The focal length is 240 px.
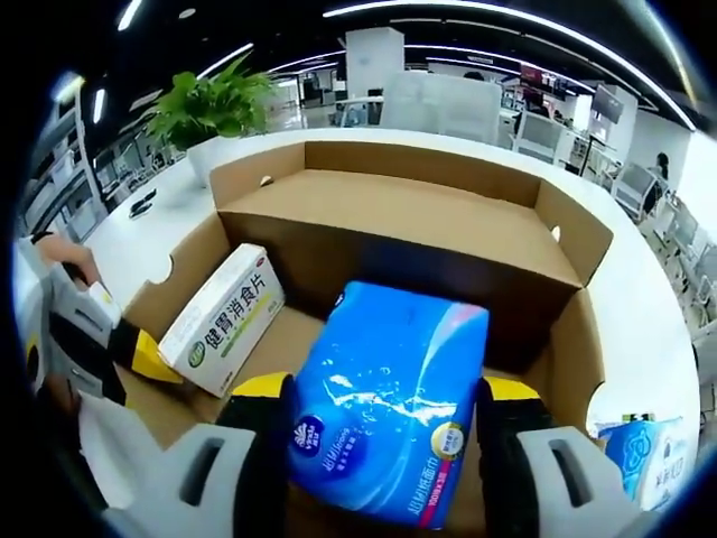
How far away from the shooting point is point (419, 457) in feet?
0.236

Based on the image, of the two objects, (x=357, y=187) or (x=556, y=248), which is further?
(x=357, y=187)

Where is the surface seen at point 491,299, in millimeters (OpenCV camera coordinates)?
(72, 16, 134)

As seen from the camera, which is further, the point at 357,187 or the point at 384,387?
the point at 357,187

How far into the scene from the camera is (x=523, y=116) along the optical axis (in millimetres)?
1461

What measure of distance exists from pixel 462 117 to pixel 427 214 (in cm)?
78.9

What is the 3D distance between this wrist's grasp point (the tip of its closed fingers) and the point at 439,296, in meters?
0.055

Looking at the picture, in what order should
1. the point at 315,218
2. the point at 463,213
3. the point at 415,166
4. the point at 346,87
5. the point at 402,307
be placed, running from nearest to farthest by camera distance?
the point at 402,307 < the point at 315,218 < the point at 463,213 < the point at 415,166 < the point at 346,87

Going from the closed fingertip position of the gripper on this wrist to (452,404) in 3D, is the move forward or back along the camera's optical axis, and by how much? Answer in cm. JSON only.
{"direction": "back", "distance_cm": 3.9}

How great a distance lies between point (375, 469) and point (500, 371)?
0.134 metres

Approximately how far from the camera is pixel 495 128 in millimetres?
644

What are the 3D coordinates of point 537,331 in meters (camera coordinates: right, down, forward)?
(0.111, 0.039, 0.132)

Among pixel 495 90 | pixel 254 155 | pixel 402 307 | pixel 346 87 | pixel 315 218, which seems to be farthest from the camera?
pixel 346 87

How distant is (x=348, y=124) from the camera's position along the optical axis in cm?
332.5

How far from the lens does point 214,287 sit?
145 millimetres

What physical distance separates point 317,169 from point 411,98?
2.383 feet

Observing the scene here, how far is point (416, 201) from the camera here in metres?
0.191

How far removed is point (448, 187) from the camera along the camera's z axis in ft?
0.793

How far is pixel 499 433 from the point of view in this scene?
0.060m

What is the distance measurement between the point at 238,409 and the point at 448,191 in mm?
250

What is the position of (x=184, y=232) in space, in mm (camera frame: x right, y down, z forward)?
(-359, -79, 331)

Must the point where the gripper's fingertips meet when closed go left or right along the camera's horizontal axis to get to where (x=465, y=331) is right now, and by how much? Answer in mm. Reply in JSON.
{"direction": "right", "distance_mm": 37}

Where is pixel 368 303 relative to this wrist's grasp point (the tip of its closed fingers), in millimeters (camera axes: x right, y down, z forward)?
(-16, -39, 12)

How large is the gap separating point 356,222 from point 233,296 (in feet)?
0.341

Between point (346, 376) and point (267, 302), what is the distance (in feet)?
0.386

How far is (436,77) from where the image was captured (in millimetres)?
639
